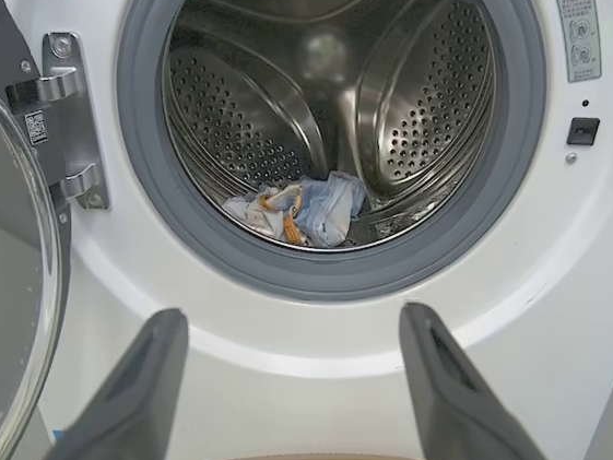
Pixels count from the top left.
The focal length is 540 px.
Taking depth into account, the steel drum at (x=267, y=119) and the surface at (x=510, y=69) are 418 millimeters apart.
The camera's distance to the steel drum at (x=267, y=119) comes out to 751 millimeters.
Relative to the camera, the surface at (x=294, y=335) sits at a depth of 510 millimeters.
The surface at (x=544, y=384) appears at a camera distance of 513 millimeters.
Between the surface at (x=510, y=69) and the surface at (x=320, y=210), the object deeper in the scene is the surface at (x=320, y=210).
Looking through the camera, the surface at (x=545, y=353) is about 494 millimeters away.
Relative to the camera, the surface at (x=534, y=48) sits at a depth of 381 millimeters.
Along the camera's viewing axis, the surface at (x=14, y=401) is 279 millimeters out.
